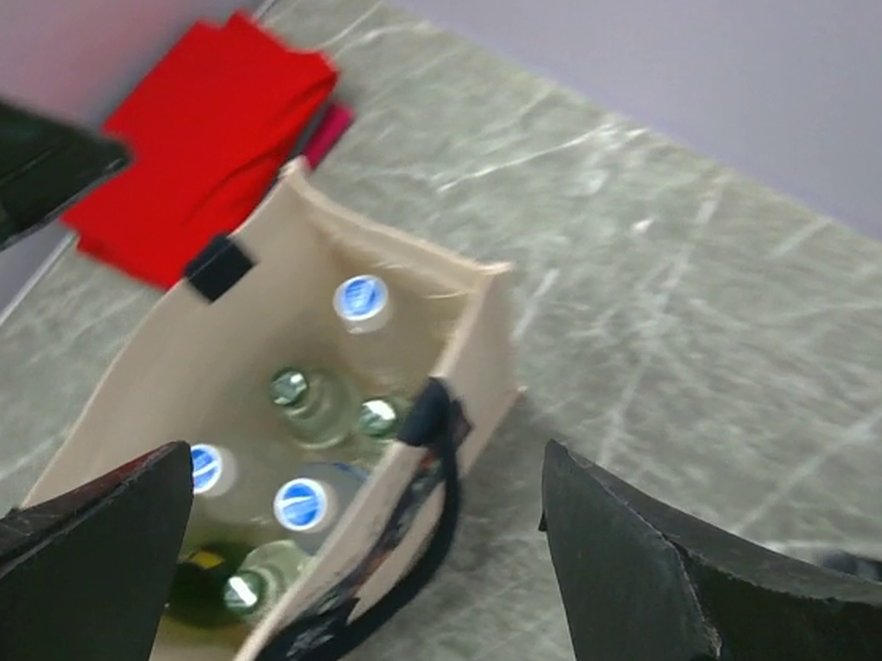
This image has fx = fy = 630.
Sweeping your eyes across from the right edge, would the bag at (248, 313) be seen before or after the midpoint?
after

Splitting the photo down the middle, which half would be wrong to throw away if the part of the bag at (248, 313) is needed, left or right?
left

